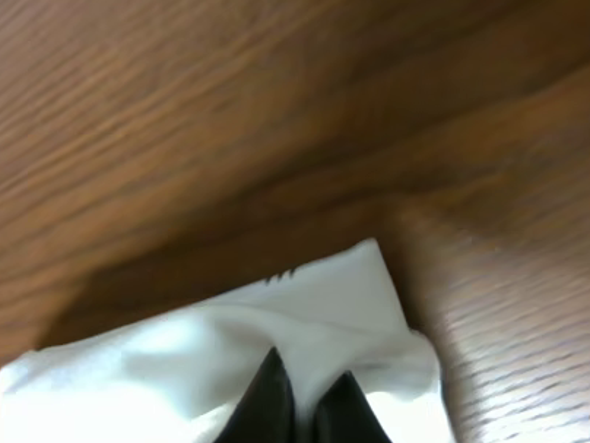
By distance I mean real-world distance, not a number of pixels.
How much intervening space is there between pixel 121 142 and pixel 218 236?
0.06 metres

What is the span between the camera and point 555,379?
14.5cm

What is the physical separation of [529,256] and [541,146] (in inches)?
1.34

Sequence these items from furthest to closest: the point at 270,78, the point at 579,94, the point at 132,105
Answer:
the point at 132,105, the point at 270,78, the point at 579,94

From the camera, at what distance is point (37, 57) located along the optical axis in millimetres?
213

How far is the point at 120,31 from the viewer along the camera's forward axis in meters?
0.20

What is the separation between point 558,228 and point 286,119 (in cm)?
9.7

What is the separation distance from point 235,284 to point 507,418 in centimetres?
10.4

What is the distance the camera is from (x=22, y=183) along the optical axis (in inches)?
8.62

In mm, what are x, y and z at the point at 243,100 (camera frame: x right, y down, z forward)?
(-19, -46, 178)

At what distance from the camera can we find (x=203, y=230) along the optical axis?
0.613 feet

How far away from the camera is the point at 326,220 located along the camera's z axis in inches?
6.65

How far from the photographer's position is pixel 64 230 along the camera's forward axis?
0.693 ft

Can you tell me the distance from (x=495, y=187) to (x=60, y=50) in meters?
0.19

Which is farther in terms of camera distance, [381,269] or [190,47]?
[190,47]

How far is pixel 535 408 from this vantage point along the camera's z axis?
0.15m

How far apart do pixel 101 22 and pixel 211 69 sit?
0.192 feet

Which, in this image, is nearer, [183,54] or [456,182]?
[456,182]

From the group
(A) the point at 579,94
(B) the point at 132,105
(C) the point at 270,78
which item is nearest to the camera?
(A) the point at 579,94

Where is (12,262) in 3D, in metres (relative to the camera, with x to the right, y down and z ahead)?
(-0.132, 0.019, 0.223)

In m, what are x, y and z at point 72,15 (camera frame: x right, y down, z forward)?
(-0.097, -0.090, 0.205)

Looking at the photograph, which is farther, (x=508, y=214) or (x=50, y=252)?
(x=50, y=252)

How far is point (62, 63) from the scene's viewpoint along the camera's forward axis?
0.682ft
